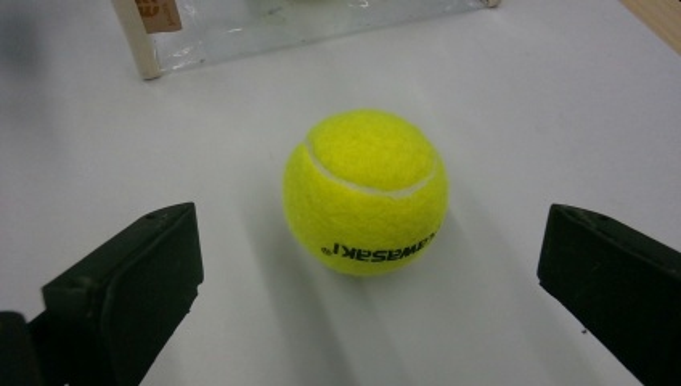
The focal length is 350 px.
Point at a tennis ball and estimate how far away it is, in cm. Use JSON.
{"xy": [365, 176], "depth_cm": 11.4}
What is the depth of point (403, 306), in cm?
15.8
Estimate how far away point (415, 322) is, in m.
0.155
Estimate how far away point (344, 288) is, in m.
0.159
